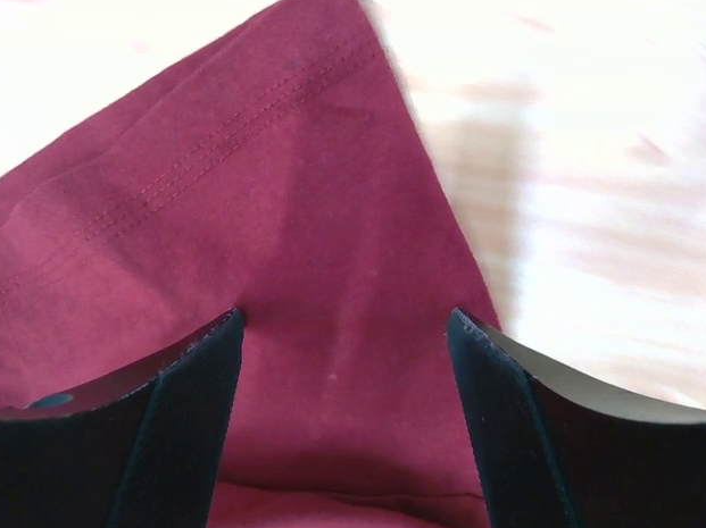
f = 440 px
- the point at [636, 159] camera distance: 5.1 inches
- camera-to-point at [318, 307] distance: 5.8 inches
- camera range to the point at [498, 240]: 5.5 inches
